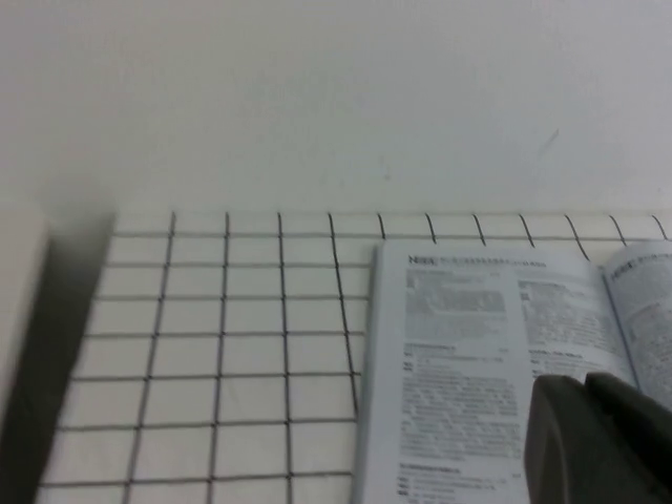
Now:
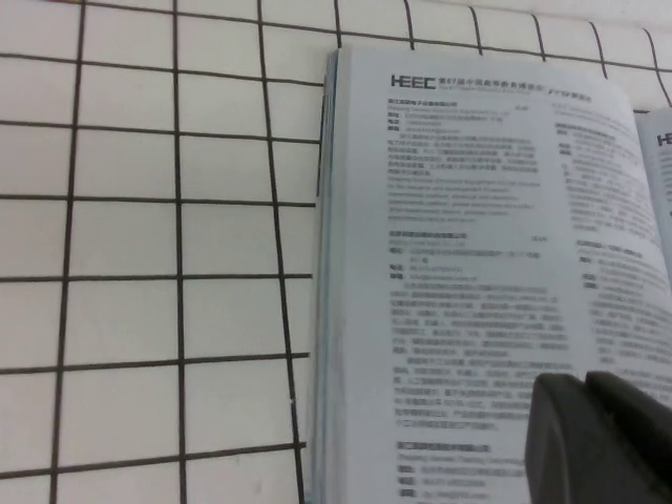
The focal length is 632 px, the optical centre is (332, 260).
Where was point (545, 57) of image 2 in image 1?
[531, 239]
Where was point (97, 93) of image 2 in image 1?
[235, 280]
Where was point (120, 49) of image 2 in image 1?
[247, 256]
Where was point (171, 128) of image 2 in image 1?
[279, 296]
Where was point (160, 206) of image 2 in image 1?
[273, 339]
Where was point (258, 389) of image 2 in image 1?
[340, 443]
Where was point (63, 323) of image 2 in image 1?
[218, 404]
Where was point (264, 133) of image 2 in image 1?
[337, 296]
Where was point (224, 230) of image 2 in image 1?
[314, 351]
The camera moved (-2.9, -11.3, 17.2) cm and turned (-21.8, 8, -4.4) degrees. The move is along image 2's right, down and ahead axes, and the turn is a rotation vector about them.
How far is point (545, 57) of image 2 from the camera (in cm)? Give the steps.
Same point in image 1: (531, 239)
Lens distortion: small
With the camera's turn undone = (531, 239) rotated by (21.8, -8, 4.4) degrees = (460, 1)
Disparity in x = 460 - 545 = -85 px
Pixels from centre = 460 - 332 = 128 px
Depth = (focal length * move right - pixels from centre * move ahead) / disparity = (632 * (-2.9) - 128 * 17.2) / (-85) = (-1832.8 - 2201.6) / (-85) = -4034.4 / (-85) = 47.5 cm
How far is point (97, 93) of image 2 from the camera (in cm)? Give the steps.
Same point in image 1: (235, 280)
Lens distortion: small
With the camera's turn undone = (235, 280) rotated by (21.8, -8, 4.4) degrees = (140, 14)
Disparity in y = 14 - 93 = -79 px
Pixels from centre = 14 - 260 = -246 px
Depth = (focal length * move down - pixels from centre * move ahead) / disparity = (632 * (-11.3) - (-246) * 17.2) / (-79) = (-7141.6 - (-4231.2)) / (-79) = -2910.4 / (-79) = 36.8 cm
